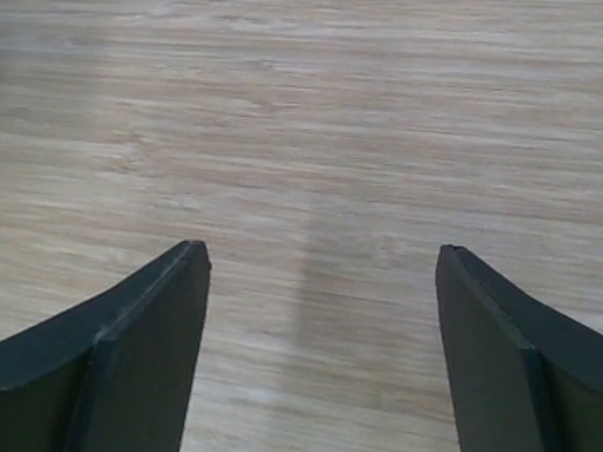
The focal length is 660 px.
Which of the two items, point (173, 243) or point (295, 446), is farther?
point (173, 243)

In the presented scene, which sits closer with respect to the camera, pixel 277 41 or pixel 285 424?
pixel 285 424

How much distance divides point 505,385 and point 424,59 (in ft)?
0.52

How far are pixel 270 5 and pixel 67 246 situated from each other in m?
0.12

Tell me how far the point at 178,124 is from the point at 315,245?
0.07m

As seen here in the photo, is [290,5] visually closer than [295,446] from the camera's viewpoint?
No

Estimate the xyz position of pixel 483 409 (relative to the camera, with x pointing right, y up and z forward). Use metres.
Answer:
(0.030, -0.030, 0.108)

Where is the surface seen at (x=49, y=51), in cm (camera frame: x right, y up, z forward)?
(-10.6, 7.4, 27.4)

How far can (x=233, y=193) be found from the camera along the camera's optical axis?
0.791 ft

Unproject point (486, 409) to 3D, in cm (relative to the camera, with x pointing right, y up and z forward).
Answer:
(3.0, -2.9, 10.5)

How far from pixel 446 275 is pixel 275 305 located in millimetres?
101

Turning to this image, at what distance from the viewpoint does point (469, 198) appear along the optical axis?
0.22 meters

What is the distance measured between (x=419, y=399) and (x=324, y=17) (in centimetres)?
14.1

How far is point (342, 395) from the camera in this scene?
21.9cm

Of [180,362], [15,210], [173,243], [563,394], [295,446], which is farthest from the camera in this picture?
[15,210]

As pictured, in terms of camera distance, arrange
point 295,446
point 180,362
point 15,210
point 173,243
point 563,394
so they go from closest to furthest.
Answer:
1. point 563,394
2. point 180,362
3. point 295,446
4. point 173,243
5. point 15,210

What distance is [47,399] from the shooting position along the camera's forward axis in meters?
0.07

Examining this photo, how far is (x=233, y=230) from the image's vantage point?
239 mm

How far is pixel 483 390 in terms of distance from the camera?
4.23 inches

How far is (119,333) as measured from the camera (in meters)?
0.10

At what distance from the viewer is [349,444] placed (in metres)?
0.22

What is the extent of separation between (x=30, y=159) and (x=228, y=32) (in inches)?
3.76

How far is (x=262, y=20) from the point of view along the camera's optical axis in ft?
0.82
